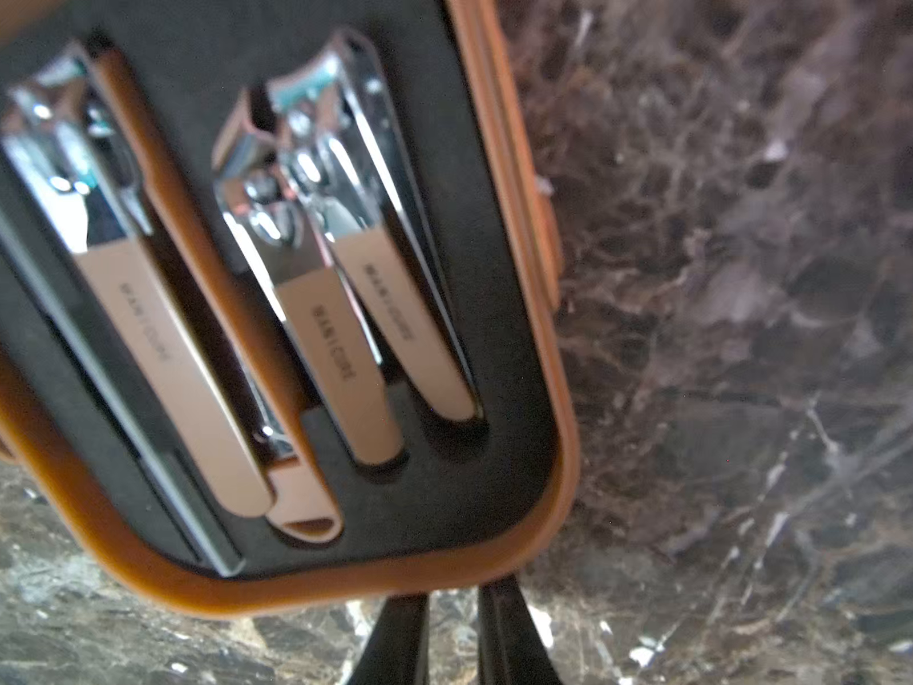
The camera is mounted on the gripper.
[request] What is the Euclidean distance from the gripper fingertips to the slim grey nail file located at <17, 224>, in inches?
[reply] ~4.1 in.
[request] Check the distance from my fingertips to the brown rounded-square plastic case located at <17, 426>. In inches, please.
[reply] ~3.8 in.
